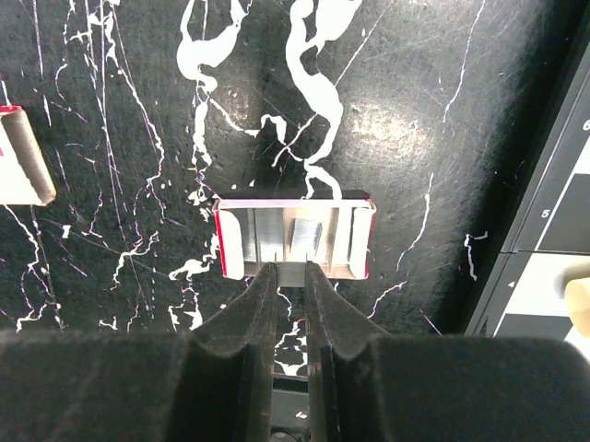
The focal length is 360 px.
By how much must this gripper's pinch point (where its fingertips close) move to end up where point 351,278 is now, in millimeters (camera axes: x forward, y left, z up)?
(26, -29, -6)

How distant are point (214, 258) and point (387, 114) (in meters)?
0.106

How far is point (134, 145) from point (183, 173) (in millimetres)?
23

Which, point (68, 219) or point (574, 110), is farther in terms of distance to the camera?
point (68, 219)

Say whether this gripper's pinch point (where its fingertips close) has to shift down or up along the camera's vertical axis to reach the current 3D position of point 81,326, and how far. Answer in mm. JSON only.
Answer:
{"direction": "down", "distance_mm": 40}

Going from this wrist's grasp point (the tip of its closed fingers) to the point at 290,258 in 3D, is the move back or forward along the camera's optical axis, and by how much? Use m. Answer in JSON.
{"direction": "forward", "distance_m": 0.023}

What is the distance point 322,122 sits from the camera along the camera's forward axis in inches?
5.70

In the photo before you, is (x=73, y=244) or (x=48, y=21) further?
(x=73, y=244)

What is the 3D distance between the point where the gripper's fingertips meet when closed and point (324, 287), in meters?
0.036

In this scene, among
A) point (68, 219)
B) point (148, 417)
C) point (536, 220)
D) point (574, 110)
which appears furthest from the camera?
point (68, 219)

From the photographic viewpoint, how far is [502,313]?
0.563 feet

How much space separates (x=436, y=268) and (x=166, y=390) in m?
0.174

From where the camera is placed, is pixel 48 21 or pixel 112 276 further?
pixel 112 276

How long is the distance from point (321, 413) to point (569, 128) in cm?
12.7

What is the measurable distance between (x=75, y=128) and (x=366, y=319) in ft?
0.452

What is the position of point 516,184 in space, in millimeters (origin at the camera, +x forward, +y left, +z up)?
(145, -89, 16)

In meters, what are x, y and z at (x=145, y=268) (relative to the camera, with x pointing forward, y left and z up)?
(0.186, 0.078, -0.023)

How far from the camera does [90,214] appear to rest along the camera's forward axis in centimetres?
16.9

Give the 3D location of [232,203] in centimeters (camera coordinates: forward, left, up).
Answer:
(16.0, 2.8, 1.0)

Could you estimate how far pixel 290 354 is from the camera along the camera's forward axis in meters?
0.221

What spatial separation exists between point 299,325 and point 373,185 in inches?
3.72

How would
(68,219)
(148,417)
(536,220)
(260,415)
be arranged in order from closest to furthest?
(148,417)
(260,415)
(536,220)
(68,219)

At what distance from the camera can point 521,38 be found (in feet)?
0.418

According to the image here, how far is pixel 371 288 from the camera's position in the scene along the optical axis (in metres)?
0.191

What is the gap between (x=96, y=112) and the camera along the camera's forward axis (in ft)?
0.472

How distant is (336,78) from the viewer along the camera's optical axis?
0.136 metres

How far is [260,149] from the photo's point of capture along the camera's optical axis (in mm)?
151
